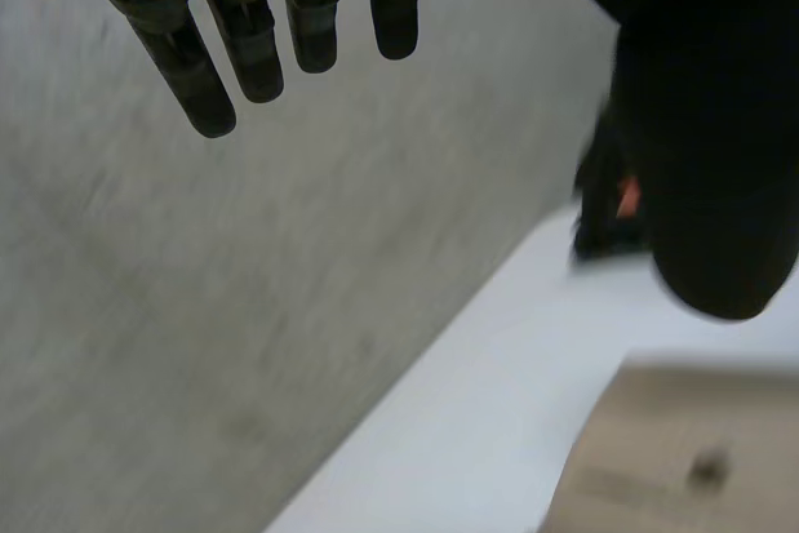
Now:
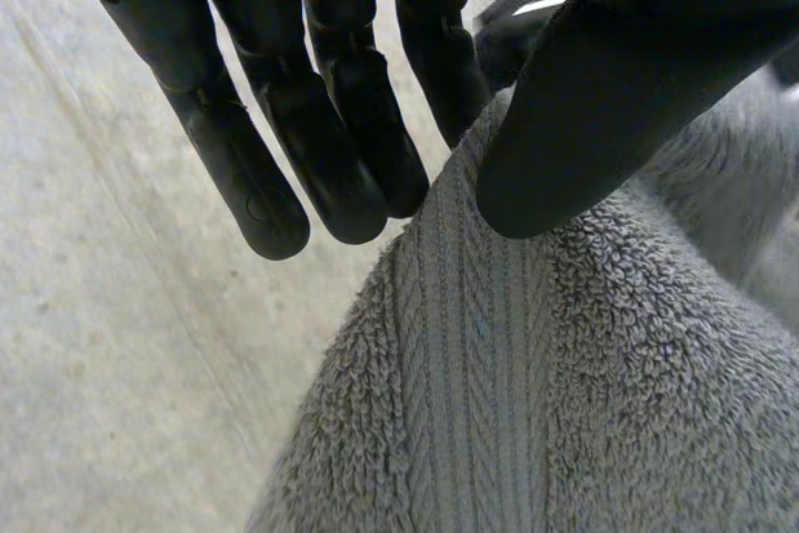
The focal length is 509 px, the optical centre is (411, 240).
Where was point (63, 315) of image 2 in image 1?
out of view
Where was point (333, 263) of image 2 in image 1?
[229, 163]
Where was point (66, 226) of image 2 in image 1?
out of view
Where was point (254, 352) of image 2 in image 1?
[139, 274]
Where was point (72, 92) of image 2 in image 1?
out of view
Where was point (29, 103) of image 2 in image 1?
out of view
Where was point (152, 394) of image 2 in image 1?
[3, 335]
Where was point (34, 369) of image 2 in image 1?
out of view
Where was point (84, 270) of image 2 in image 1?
out of view
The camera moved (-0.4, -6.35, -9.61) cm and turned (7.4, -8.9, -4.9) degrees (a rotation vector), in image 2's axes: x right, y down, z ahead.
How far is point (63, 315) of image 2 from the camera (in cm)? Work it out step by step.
Same point in image 1: out of view, so can't triangulate
Depth ≈ 59.9 cm
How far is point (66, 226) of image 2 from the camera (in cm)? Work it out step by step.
Same point in image 1: out of view, so can't triangulate
Depth ≈ 62.5 cm
